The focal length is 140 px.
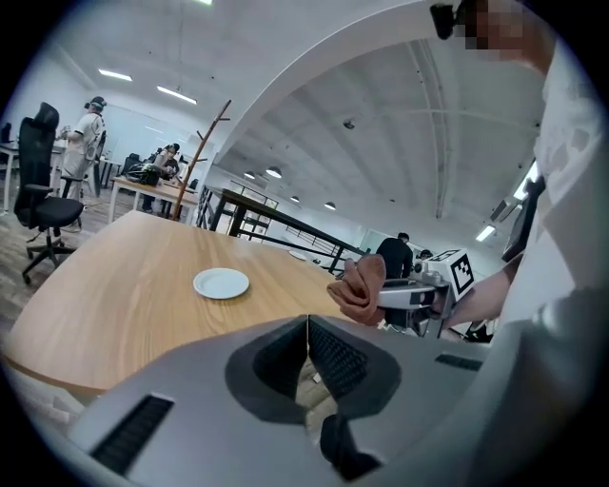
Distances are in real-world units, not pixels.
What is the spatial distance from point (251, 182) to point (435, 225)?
23.656 ft

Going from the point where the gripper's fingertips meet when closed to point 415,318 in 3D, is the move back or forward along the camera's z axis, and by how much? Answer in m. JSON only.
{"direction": "forward", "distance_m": 0.088}

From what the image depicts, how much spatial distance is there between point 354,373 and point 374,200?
20.295ft

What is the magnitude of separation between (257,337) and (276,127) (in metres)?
4.58

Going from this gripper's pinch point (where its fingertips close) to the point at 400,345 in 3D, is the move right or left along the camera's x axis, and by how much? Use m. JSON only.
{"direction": "right", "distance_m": 0.038}

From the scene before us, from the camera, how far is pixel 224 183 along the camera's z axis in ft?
16.49

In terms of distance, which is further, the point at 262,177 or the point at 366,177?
the point at 262,177

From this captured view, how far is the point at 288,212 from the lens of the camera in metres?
6.59

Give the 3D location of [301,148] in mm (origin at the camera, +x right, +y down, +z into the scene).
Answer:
(-111, -2889, 3892)

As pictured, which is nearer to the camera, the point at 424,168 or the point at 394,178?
the point at 424,168

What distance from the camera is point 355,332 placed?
74 millimetres

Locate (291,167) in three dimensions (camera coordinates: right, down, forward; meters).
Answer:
(-0.513, -2.969, 5.203)

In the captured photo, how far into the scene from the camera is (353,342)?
0.205ft

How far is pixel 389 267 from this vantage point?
1.75 m

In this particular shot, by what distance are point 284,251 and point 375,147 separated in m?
3.45

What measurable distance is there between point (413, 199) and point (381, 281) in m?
5.48

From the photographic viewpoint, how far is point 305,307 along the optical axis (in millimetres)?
434

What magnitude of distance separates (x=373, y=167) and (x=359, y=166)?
431mm

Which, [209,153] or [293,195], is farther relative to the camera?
[293,195]

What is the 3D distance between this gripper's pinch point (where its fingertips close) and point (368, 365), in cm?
6.6

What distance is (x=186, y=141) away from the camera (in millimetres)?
3044

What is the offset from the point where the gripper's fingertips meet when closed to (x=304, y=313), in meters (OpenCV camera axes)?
(-0.007, 0.154, 0.291)

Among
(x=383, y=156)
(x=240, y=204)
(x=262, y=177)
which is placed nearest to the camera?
(x=240, y=204)

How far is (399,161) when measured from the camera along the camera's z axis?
2.88 meters

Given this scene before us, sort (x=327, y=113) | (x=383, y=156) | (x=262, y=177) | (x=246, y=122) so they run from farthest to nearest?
1. (x=262, y=177)
2. (x=383, y=156)
3. (x=327, y=113)
4. (x=246, y=122)

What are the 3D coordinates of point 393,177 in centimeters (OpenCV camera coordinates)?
(256.9, -193.0, 356.0)

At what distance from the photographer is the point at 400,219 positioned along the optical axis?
15.444 ft
